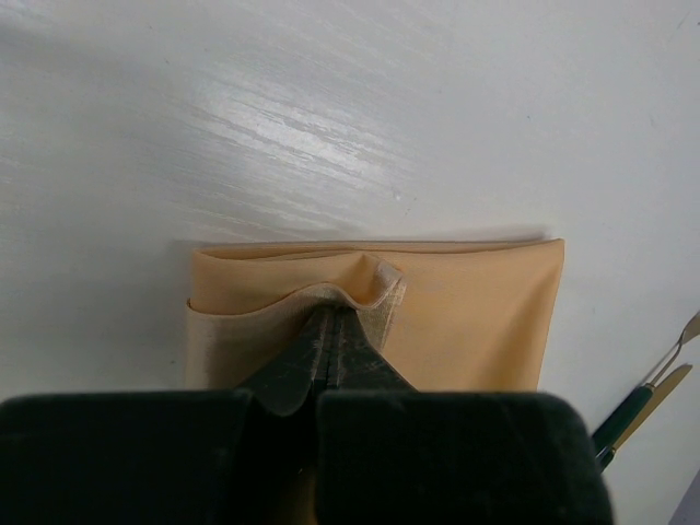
Question: distance the spot at pixel (234, 241) and the spot at pixel (400, 88)
(Unit: inches) No need to be exact.
Answer: 3

Question: Check whether the distance from the camera to the spot at pixel (234, 241) is below 2.7 inches. Write 1 for yes and 0 for no.
Answer: 0

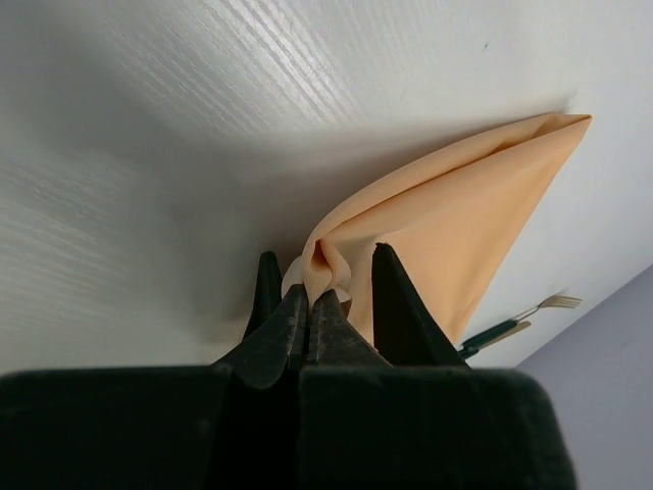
Question: distance the spot at pixel (464, 201) and the spot at pixel (617, 267)
(Unit: inches) No need to be exact.
Answer: 20

Question: Check whether the distance from the camera to the spot at pixel (435, 67) is below 3 inches. Write 1 for yes and 0 for no.
Answer: 0

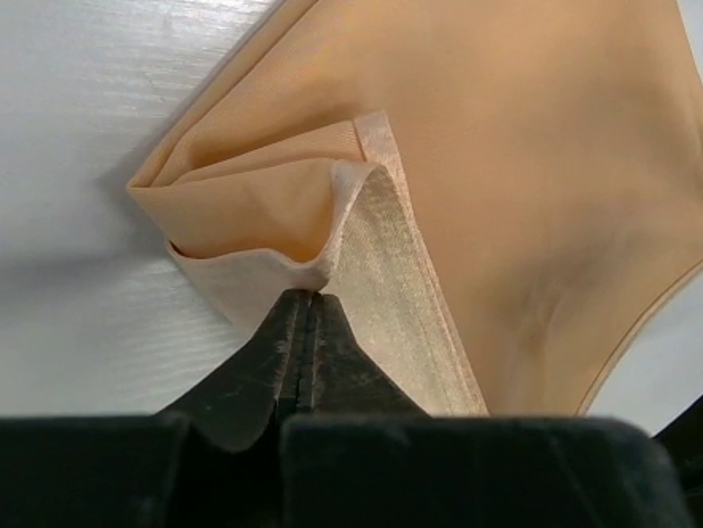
Question: distance the spot at pixel (231, 62) and the spot at pixel (11, 150)
(Unit: inches) No need to be exact.
Answer: 2

Question: Check whether the distance from the camera to the spot at pixel (156, 302) is below 4.1 inches. Write 1 for yes and 0 for no.
Answer: 0

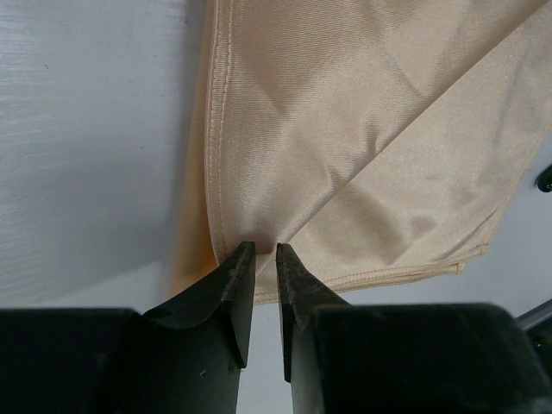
Question: distance the spot at pixel (110, 354) and the spot at pixel (159, 234)
(Unit: inches) No need to be exact.
Answer: 5

Question: Check whether the distance from the camera to the spot at pixel (145, 341) is below 2 inches. Write 1 for yes and 0 for no.
Answer: 1

